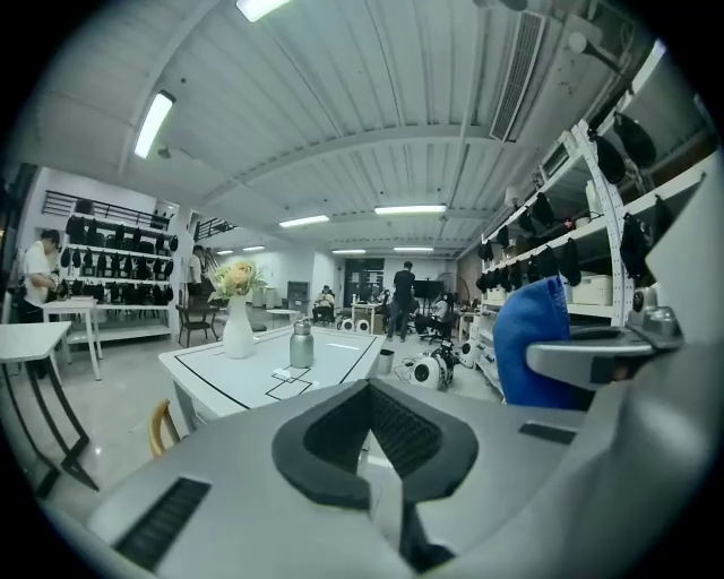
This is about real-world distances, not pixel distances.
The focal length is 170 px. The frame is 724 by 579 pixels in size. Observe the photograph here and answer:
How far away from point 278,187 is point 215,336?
9.184 ft

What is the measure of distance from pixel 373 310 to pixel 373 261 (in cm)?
161.9

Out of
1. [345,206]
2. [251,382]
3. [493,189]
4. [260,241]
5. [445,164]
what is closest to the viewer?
[251,382]

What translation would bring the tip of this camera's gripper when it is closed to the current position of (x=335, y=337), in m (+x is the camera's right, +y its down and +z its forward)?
(-0.154, 0.177, 0.733)

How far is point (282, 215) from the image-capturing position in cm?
362.1

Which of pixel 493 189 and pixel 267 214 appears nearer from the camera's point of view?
pixel 493 189

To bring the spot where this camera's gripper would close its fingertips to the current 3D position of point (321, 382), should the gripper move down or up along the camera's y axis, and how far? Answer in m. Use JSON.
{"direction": "down", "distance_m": 0.176}

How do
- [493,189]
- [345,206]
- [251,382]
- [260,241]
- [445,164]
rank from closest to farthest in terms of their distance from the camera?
[251,382], [445,164], [493,189], [345,206], [260,241]

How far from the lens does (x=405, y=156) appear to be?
1885 mm

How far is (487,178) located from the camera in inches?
77.07

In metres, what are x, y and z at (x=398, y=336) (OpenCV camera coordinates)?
(0.796, 1.017, 3.809)

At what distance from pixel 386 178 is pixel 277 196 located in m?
2.084

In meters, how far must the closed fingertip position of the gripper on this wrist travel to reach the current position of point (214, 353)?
0.624

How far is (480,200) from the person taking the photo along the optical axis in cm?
259.8

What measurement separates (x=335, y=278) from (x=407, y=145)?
3849mm

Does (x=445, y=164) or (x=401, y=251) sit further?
(x=401, y=251)

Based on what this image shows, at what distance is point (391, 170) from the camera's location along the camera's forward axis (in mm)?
2197

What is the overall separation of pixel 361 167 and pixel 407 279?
2.213 metres

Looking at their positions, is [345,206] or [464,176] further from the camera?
[345,206]

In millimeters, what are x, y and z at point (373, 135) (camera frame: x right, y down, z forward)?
(109, -1779, 1516)

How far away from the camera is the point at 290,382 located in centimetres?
37.2

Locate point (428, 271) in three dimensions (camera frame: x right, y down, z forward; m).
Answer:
(1.890, -0.604, 4.834)

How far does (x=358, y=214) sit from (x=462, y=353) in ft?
11.338

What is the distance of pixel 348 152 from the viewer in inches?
67.08

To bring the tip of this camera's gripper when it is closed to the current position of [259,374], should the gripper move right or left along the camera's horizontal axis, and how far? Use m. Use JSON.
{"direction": "left", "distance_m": 0.284}

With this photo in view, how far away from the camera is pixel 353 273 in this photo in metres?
4.959

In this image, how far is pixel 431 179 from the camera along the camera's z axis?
2283mm
